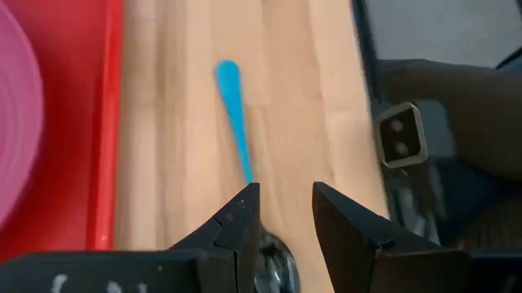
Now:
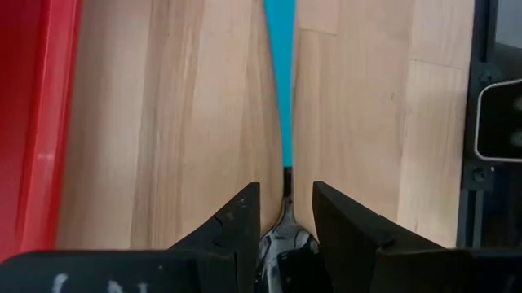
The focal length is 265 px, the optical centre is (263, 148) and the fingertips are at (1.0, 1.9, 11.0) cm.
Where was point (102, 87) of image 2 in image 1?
[130, 162]
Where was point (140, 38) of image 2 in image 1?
[150, 133]
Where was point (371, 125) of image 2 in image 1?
[307, 159]
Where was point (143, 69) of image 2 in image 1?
[153, 150]
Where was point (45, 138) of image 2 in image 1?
[104, 180]
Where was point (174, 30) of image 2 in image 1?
[169, 123]
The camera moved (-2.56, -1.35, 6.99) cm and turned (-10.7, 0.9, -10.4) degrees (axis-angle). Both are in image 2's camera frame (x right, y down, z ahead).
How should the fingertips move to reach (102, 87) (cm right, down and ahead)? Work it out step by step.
Same point in image 1: (130, 162)
Lens distortion: small
Without the rotation = (130, 162) rotated by (10.7, -0.9, 10.4) degrees = (127, 87)
Disparity in x = 127 - 102 = 25 px
Pixels from centre = 127 - 263 = -136 px
Depth = (focal length * move right - pixels from centre * move ahead) / disparity = (265 * (-2.56) - (-136) * 6.99) / 25 = (-678.4 - (-950.64)) / 25 = 272.24 / 25 = 10.9 cm
Right of the camera = (x - centre x) * depth / focal length = (102 - 263) * 10.9 / 265 = -6.6 cm
Down from the camera = (y - centre y) * depth / focal length = (87 - 148) * 10.9 / 265 = -2.5 cm
From the fingertips = (right, down, depth) - fingertips = (-6.6, -2.5, 10.9) - (1.0, 1.9, 11.0) = (-7.6, -4.4, -0.1) cm
Is that point where the fingertips would close? no
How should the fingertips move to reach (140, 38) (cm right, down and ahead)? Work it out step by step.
Same point in image 1: (150, 133)
Lens distortion: small
Without the rotation = (150, 133) rotated by (10.7, -0.9, 10.4) degrees = (150, 60)
Disparity in y = 60 - 38 = 22 px
Pixels from centre = 60 - 148 = -88 px
Depth = (focal length * move down - pixels from centre * move ahead) / disparity = (265 * (-1.35) - (-88) * 6.99) / 22 = (-357.75 - (-615.12)) / 22 = 257.37 / 22 = 11.7 cm
Right of the camera = (x - centre x) * depth / focal length = (140 - 263) * 11.7 / 265 = -5.4 cm
Down from the camera = (y - centre y) * depth / focal length = (38 - 148) * 11.7 / 265 = -4.9 cm
From the fingertips = (right, down, depth) - fingertips = (-5.4, -4.9, 11.7) - (1.0, 1.9, 11.0) = (-6.4, -6.8, 0.7) cm
Is that point where the fingertips would close? no
